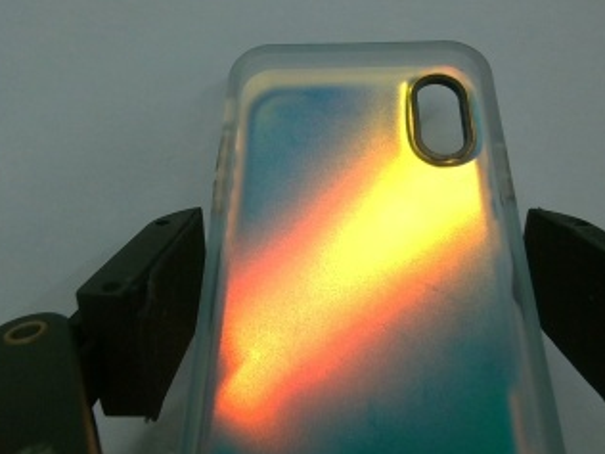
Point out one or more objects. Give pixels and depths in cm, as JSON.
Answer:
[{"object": "phone case", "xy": [364, 236], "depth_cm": 8.4}]

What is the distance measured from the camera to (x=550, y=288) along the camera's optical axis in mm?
84

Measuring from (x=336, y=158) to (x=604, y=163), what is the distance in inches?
3.98

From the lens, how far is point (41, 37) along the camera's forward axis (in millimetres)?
144

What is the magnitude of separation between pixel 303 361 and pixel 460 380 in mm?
29

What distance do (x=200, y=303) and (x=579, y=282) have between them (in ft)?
0.24

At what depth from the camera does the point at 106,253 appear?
0.11m

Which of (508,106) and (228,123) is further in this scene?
(508,106)

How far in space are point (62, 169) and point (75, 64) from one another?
0.136 ft

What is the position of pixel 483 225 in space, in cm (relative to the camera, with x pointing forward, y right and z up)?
(8.3, 3.7, 0.0)

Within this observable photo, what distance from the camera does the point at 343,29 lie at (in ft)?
0.50

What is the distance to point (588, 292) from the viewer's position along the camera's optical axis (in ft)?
0.24

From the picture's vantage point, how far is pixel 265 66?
102 millimetres

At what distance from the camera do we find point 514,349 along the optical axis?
7.5cm

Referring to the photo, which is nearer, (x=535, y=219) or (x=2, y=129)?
(x=535, y=219)

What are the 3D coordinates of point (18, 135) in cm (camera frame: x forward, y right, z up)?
(12.6, -8.4, 2.7)

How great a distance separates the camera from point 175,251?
0.254 feet
